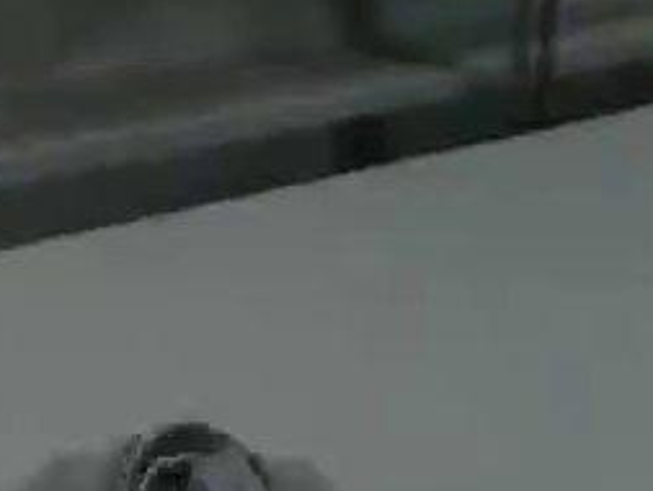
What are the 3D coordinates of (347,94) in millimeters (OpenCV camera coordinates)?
(23, -211, 1259)

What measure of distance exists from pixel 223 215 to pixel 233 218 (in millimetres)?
10

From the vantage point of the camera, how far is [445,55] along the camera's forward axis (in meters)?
1.441

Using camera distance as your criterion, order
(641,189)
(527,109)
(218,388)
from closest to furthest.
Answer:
(218,388)
(641,189)
(527,109)

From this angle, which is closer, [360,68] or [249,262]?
[249,262]

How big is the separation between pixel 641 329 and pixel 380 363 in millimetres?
119

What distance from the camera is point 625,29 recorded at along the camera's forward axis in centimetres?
160.9

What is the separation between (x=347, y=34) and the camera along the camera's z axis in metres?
1.632

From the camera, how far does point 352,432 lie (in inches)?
12.81

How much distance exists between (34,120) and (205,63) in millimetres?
388

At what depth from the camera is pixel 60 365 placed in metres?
0.381

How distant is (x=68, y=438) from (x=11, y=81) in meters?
1.187

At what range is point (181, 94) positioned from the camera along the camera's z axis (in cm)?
130.1

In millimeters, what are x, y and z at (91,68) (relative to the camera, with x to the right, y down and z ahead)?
(-401, -300, 1440)

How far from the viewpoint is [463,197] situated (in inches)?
23.19

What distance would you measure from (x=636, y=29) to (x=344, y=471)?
1465 mm

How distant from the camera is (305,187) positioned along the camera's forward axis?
62.4 cm

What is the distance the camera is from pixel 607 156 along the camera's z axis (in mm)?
663

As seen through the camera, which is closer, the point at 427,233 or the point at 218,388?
the point at 218,388

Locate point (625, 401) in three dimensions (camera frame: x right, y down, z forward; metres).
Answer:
(0.113, 0.061, 0.342)

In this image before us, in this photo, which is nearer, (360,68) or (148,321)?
(148,321)

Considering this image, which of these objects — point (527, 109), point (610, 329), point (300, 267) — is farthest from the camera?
point (527, 109)

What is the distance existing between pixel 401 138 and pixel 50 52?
2.055ft
